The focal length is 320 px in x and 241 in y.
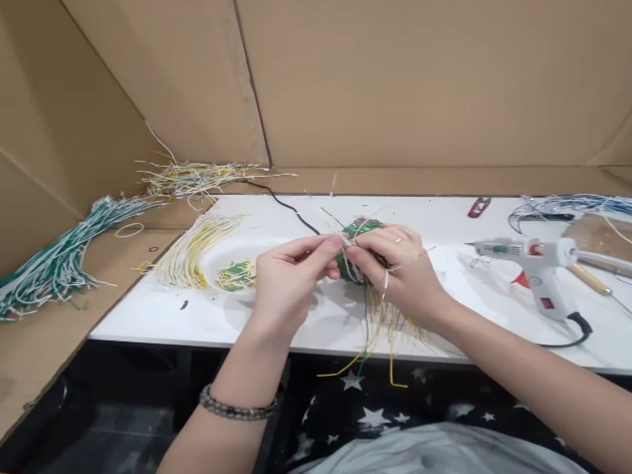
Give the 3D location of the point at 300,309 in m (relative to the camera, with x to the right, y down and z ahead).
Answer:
(-0.014, 0.084, 0.270)

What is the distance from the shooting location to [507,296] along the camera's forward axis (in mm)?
355

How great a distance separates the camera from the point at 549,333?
0.303 meters

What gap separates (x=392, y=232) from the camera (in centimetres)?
31.5

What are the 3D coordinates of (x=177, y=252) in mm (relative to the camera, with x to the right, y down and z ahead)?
(-196, 31, 452)

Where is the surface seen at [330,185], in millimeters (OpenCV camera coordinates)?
(31, -141, 672)

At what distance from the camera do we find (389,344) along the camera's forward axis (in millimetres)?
305

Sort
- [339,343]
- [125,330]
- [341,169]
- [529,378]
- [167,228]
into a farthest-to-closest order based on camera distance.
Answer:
[341,169]
[167,228]
[125,330]
[339,343]
[529,378]

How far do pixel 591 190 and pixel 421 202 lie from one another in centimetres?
31.4

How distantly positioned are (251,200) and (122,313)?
35.0 cm

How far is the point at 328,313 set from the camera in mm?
345

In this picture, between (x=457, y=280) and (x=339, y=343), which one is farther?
(x=457, y=280)

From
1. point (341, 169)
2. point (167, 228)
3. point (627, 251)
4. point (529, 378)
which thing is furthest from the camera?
point (341, 169)

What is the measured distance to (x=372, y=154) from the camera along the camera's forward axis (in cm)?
76.6

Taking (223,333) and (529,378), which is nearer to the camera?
(529,378)

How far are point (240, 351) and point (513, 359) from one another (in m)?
0.225

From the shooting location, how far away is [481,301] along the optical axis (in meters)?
0.352

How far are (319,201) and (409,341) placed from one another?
1.290ft

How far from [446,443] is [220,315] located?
0.329 m

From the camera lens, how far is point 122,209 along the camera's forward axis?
1.928 feet

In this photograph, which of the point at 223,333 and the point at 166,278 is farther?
the point at 166,278

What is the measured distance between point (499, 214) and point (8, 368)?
68.2 centimetres

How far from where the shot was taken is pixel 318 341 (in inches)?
12.41
